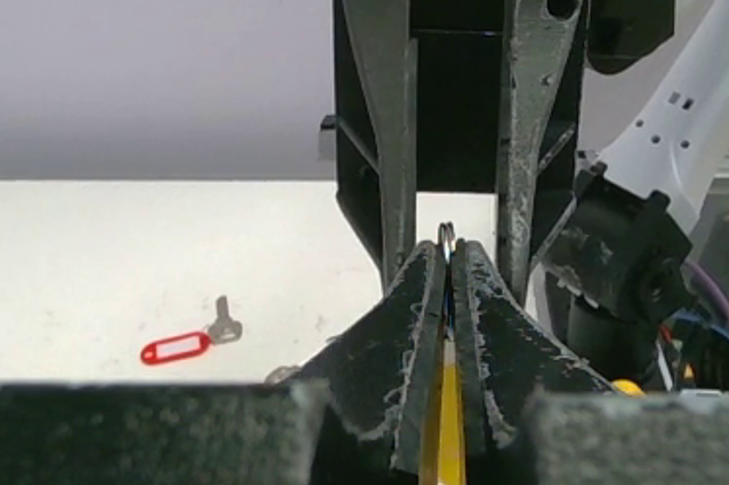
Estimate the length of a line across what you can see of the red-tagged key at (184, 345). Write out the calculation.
True size ≈ 4.8 cm
Edges: (142, 355), (209, 340)
Size in the image = √((209 - 142)² + (355 - 340)²) = 69 px
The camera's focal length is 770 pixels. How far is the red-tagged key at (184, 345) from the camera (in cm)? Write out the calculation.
Distance from the camera = focal length × true size / size in the image = 770 × 4.8 / 69 = 53.6 cm
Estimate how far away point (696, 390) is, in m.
0.526
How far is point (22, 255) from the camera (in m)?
0.650
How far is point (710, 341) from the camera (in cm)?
57.9
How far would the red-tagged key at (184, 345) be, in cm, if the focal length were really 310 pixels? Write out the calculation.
Distance from the camera = focal length × true size / size in the image = 310 × 4.8 / 69 = 21.6 cm
